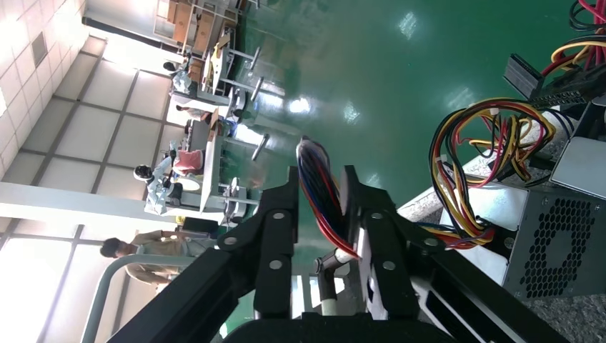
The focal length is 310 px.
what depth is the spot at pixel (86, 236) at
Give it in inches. Around 238.1 in.
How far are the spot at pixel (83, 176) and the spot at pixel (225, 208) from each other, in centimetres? It comes to 425.5 cm.
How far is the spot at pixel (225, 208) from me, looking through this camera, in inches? That's 189.0 in.
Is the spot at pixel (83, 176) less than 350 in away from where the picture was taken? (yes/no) Yes.
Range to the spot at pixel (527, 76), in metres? It's about 0.181 m away.
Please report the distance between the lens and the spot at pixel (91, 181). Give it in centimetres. The depth is 688.0 cm.
